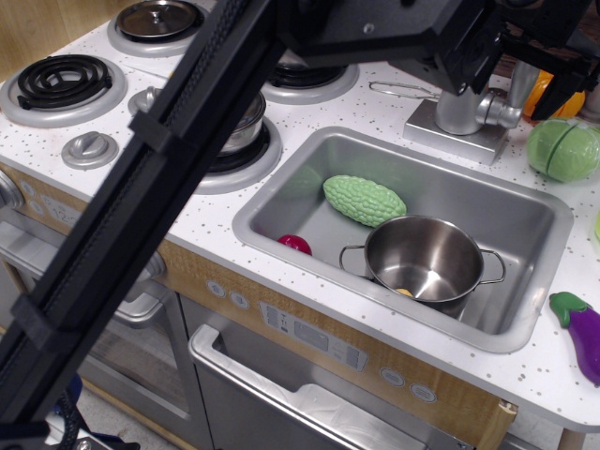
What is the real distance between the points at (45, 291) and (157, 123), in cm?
6.8
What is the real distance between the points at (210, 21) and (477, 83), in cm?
33.0
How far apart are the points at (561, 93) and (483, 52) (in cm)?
26.6
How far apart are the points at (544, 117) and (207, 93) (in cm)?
36.1
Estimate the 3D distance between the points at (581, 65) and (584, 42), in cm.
1.6
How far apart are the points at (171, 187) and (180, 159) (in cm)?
1.0
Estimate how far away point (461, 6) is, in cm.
17.6
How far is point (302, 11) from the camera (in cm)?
18.5
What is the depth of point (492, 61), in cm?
44.6
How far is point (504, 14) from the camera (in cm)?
42.9
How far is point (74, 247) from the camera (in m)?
0.19
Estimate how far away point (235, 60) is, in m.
0.18
